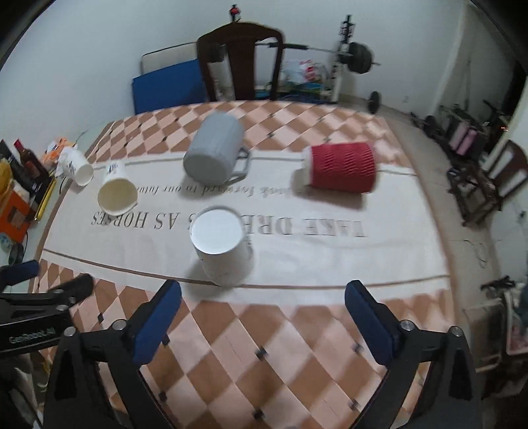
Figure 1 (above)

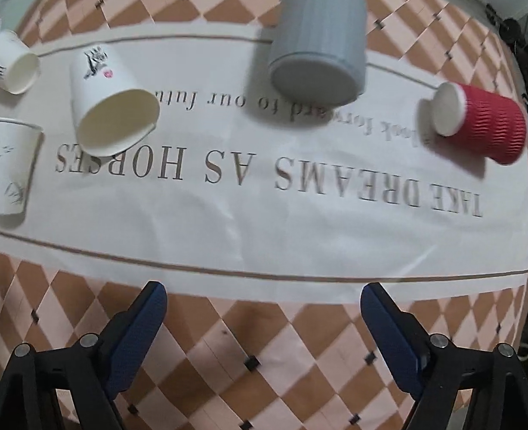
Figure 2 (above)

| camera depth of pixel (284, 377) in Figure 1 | 16 cm |
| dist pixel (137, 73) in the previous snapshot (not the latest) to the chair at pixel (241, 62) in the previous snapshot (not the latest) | 70 cm |
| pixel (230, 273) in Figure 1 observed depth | 19 cm |
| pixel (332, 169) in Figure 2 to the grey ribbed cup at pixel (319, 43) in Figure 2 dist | 11 cm |
